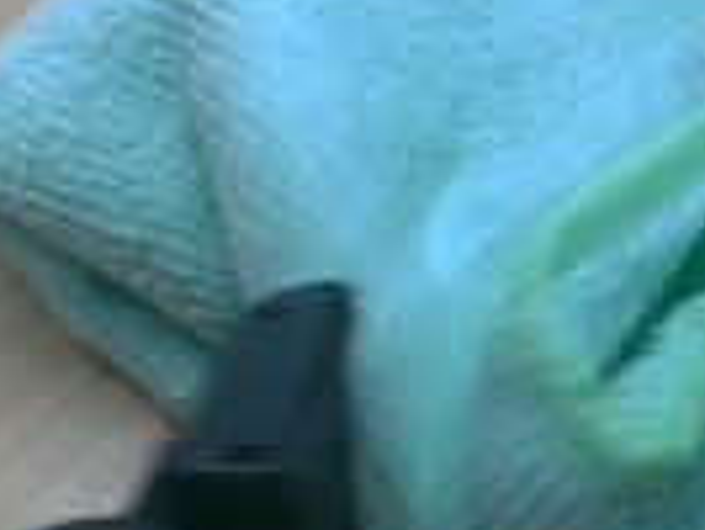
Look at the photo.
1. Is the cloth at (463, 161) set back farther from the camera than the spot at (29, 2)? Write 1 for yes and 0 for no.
0
